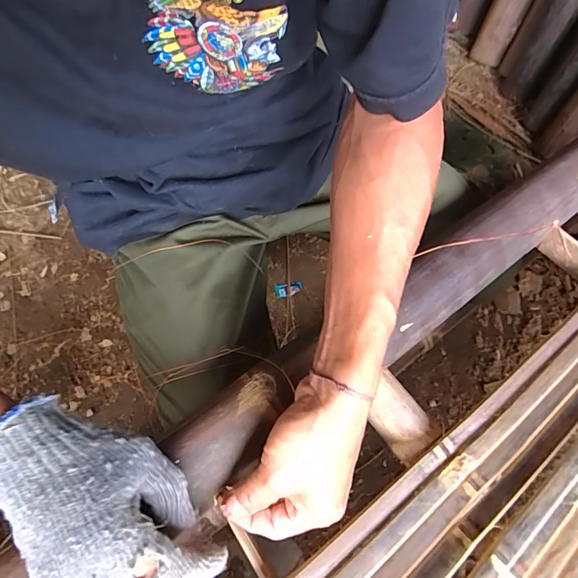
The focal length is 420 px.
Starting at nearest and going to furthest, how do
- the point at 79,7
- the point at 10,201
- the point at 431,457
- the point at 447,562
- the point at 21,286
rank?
the point at 79,7
the point at 447,562
the point at 431,457
the point at 21,286
the point at 10,201

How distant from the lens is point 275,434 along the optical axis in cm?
26.0

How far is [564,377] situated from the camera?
34.7 centimetres

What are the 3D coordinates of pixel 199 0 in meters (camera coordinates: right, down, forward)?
(-0.055, -0.177, 0.256)

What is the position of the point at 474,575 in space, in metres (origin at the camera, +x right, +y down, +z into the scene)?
(0.116, 0.179, 0.261)

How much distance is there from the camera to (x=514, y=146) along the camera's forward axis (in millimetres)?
934

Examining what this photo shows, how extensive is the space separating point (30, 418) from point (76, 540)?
0.076 meters

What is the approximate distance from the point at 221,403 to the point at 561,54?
99.7 centimetres

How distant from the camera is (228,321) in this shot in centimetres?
43.0

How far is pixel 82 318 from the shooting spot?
72.1 cm

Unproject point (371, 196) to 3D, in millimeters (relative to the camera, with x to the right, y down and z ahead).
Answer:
(56, -62, 281)

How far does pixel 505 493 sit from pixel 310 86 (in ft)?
1.326

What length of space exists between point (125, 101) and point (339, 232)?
178 millimetres

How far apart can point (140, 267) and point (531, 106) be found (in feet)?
3.152

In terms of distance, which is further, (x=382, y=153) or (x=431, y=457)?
(x=431, y=457)

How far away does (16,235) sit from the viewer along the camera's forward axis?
787 mm

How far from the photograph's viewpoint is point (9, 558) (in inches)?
10.81

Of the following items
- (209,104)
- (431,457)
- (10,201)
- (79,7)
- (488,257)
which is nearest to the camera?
(79,7)

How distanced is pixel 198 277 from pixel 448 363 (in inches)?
19.16

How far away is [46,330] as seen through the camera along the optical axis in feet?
2.333

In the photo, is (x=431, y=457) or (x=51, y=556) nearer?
(x=51, y=556)

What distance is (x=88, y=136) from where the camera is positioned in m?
0.331

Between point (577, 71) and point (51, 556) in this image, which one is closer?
point (51, 556)
